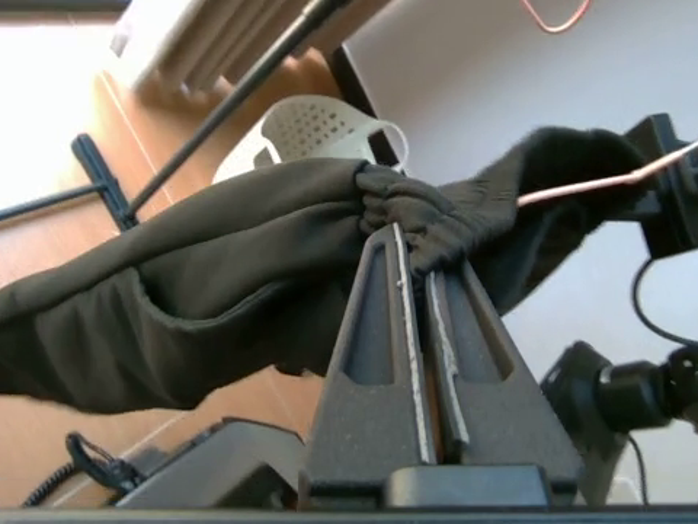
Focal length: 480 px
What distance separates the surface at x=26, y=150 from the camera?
1.027 m

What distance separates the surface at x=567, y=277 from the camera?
1.526 m

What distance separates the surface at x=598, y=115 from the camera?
1.266 m

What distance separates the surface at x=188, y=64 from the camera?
1.171 m

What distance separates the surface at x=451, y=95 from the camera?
1.514 m

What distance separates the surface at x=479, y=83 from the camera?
1.448 m

